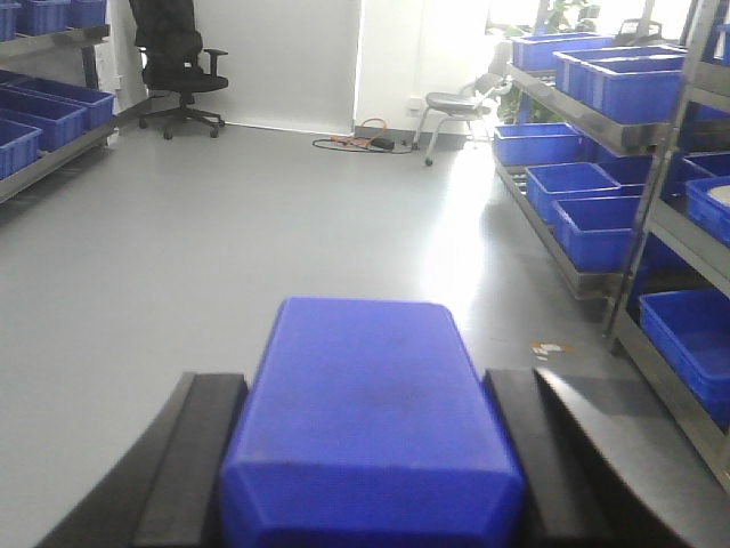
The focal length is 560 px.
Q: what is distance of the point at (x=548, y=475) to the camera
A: about 0.08 metres
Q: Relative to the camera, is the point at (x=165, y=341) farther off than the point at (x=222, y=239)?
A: no
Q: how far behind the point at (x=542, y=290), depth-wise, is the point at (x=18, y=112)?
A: about 0.50 metres
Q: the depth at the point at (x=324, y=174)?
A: about 3.54 metres
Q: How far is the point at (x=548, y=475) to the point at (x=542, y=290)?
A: about 2.35 metres
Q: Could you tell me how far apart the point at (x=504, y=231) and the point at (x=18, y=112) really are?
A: about 2.50 metres
